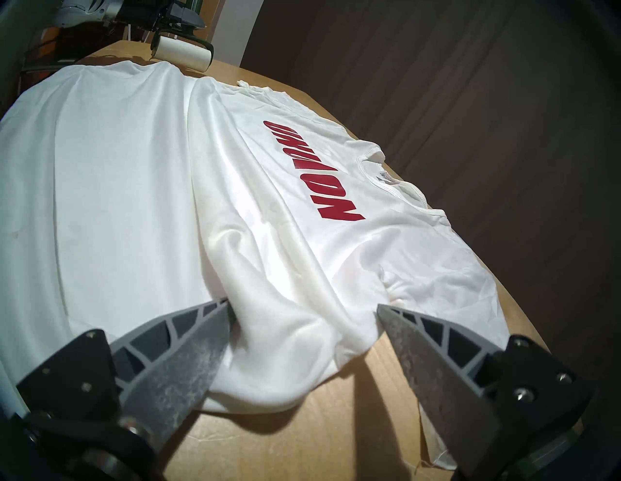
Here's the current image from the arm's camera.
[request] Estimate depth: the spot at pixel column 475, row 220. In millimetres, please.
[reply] 864 mm
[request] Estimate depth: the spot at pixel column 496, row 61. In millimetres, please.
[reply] 720 mm
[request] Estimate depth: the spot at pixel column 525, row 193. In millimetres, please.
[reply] 709 mm
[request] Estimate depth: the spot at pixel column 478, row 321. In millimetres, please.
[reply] 200 mm
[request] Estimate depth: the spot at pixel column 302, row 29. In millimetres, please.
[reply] 1758 mm
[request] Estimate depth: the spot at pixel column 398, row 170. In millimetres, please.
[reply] 1133 mm
